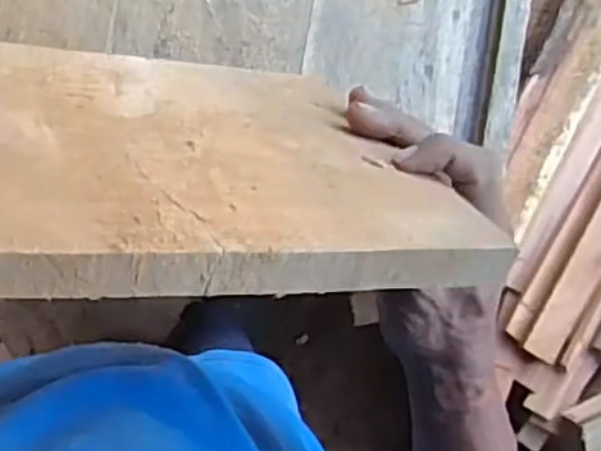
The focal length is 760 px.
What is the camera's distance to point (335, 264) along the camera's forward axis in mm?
311

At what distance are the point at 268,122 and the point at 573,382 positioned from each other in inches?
27.07

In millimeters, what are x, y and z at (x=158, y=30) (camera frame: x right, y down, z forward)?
(-129, -177, 670)

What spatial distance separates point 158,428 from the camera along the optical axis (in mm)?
402

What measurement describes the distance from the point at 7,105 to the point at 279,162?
129 millimetres

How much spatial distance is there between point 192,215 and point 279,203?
0.148ft

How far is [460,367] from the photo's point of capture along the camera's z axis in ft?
1.403

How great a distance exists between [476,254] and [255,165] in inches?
4.04

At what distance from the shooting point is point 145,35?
667 millimetres

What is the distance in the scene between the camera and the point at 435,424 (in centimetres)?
43.9

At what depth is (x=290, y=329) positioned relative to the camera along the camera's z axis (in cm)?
134.3

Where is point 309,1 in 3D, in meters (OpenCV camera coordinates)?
(0.006, -0.207, 0.708)

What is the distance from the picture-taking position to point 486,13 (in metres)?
0.756

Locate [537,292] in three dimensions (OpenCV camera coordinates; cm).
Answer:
(26.3, 7.4, 94.8)

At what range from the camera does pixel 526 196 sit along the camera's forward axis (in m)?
0.967

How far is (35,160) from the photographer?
29.5 centimetres

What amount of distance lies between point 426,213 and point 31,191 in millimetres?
179
